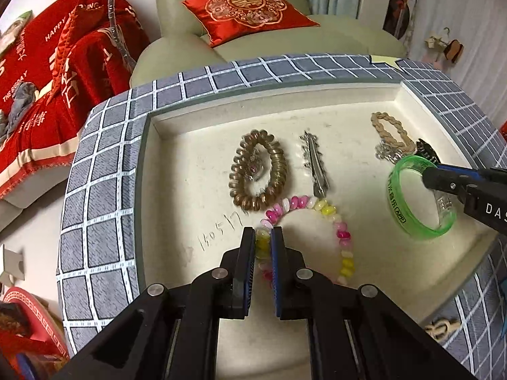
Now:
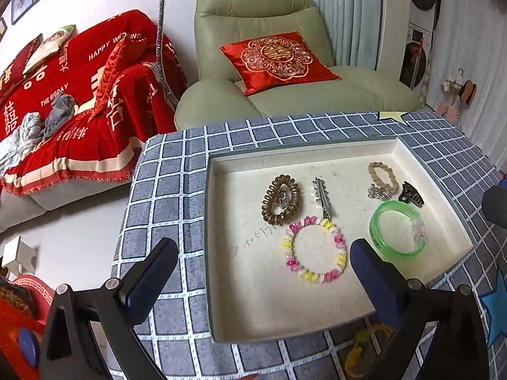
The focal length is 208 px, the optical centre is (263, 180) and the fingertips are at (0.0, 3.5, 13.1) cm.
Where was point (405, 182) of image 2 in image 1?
[419, 139]
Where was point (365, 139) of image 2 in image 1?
[359, 81]
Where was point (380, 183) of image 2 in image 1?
[391, 141]
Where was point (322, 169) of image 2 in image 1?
[309, 119]
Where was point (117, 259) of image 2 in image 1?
[58, 274]
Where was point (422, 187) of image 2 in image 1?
[438, 147]
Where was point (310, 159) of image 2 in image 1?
[291, 106]
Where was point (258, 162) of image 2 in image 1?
[219, 115]
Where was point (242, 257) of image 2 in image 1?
[199, 265]
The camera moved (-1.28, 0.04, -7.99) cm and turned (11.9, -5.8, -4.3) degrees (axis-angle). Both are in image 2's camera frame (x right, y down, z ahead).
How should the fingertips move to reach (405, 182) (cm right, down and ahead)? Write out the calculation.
Same point in image 1: (419, 139)
Lens distortion: too large to triangulate
Depth by eye ≈ 23.4 cm
Right of the camera ≈ 19.0 cm
Down from the camera ≈ 0.3 cm
Offset = (right, down, depth) - fingertips = (19.0, 0.3, 23.4) - (0.0, 3.5, 13.1) = (19.0, -3.2, 10.3) cm
Between the fingers? no
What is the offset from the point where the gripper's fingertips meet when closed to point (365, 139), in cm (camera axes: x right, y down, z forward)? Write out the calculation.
Same point in image 1: (359, 81)
Lens distortion: too large to triangulate
Depth by eye ≈ 27.7 cm
Right of the camera ≈ 14.9 cm
Down from the camera ≈ -6.0 cm
Offset = (right, down, depth) - fingertips = (14.9, -6.0, 27.7) - (0.0, 3.5, 13.1) = (14.9, -9.5, 14.6) cm
Between the fingers? no
